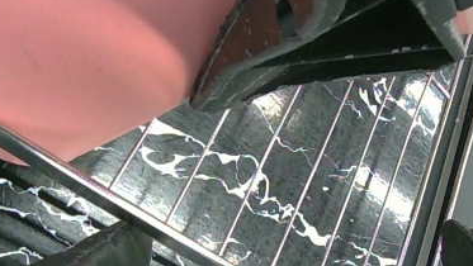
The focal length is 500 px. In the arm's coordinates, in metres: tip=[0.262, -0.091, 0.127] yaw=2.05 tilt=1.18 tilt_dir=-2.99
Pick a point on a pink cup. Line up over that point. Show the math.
Pink cup: pixel (65, 3)
Going straight down, the gripper lands at: (205, 242)
Error right in the image ≈ -0.070 m
Error up in the image ≈ 0.053 m
Image right, in the arm's axes = (cos(yaw), sin(yaw)) = (cos(2.05), sin(2.05)) = (-0.461, 0.887)
Image up, in the arm's axes = (-sin(yaw), cos(yaw)) = (-0.887, -0.461)
Move = error right × image right + error up × image up = -0.070 × (-0.461, 0.887) + 0.053 × (-0.887, -0.461) = (-0.015, -0.087) m
New position = tip + move = (0.262, -0.091) + (-0.015, -0.087) = (0.247, -0.178) m
Distance to move = √((-0.015)² + (-0.087)²) = 0.088 m
Lined up to begin with (within 0.02 m)? 0.088 ≥ 0.02, so no
